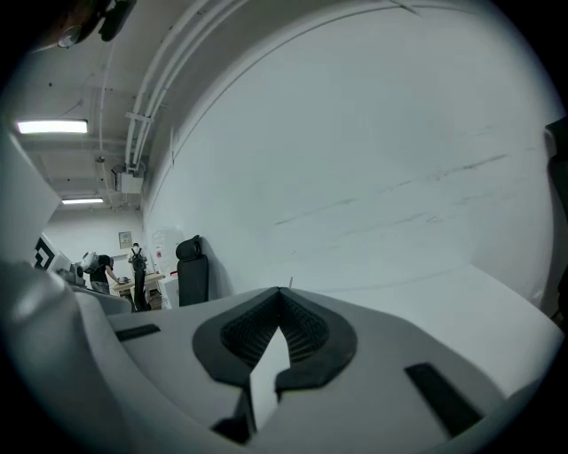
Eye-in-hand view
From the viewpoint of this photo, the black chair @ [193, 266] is 0.854 meters away.
